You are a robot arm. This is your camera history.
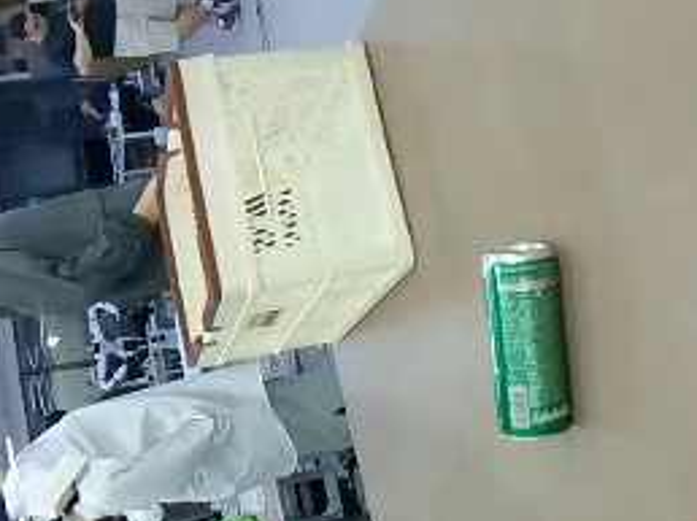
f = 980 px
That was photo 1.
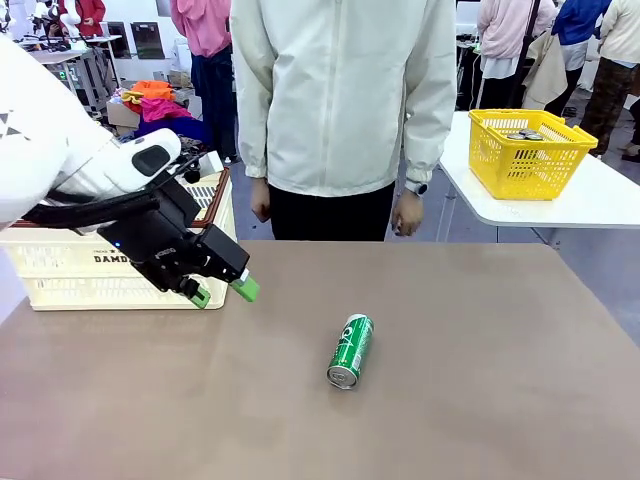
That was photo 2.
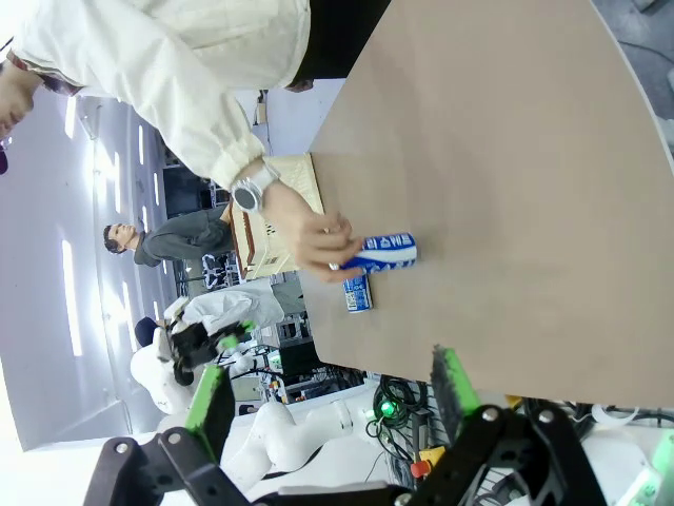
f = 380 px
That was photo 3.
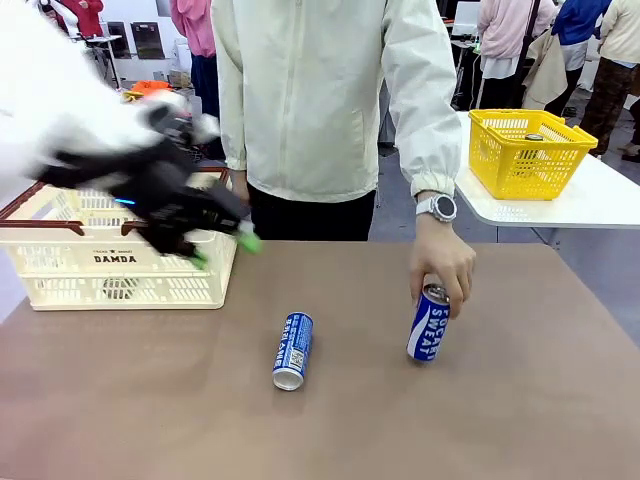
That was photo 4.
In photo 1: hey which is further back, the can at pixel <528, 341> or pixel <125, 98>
pixel <125, 98>
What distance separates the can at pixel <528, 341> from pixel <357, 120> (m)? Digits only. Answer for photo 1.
0.39
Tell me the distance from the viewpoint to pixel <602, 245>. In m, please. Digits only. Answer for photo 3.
0.28
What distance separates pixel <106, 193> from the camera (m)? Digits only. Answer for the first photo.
2.23
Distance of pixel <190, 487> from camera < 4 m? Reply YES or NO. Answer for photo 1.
YES
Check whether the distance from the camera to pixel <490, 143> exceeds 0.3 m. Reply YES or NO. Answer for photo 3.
YES
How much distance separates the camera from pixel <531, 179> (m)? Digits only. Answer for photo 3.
0.35
